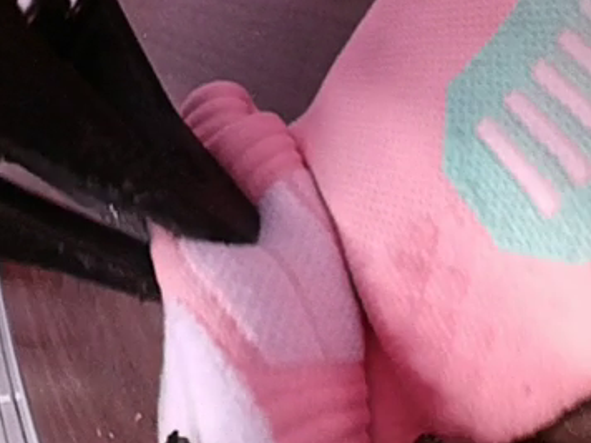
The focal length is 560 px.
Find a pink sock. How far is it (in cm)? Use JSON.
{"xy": [264, 382], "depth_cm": 8.5}
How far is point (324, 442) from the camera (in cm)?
8.4
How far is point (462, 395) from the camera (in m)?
0.09
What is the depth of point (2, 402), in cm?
29.0
